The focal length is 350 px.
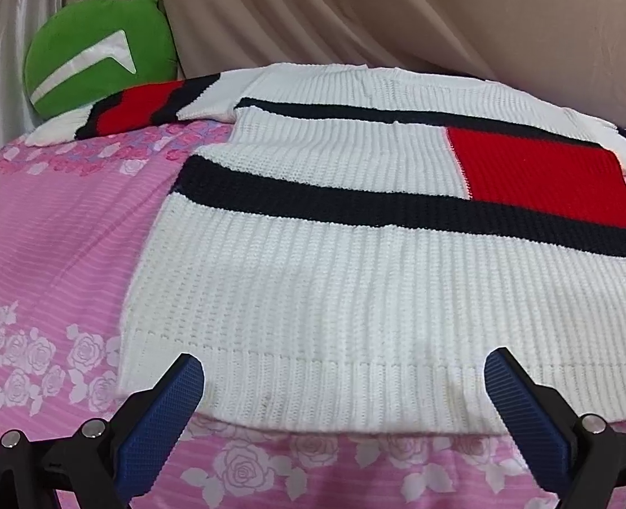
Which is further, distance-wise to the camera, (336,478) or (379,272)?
(379,272)

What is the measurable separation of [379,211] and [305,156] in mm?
94

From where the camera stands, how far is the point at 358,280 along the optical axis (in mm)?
180

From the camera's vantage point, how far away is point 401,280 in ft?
0.591

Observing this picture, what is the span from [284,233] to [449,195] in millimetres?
129

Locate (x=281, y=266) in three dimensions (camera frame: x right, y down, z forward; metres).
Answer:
(-0.017, 0.006, 0.189)

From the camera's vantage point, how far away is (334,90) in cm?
40.6

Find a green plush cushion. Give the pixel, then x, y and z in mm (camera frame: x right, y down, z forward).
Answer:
[100,55], at (-418, -380, 492)

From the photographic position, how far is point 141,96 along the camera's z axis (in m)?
0.432

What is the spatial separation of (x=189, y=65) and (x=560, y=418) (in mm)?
732

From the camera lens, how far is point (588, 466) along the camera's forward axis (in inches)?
1.73

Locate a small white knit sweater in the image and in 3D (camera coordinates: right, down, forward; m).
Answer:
[343,275], at (0.016, 0.011, 0.184)

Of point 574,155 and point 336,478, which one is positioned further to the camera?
point 574,155

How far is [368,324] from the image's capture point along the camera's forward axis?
160 millimetres

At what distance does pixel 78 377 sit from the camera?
0.135 metres

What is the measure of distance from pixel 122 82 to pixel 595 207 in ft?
2.443

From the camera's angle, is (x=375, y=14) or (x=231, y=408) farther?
(x=375, y=14)

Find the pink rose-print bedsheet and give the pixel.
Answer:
(32, 246)

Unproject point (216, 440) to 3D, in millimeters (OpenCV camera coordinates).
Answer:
(-39, 72, 117)

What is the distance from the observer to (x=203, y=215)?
0.721ft
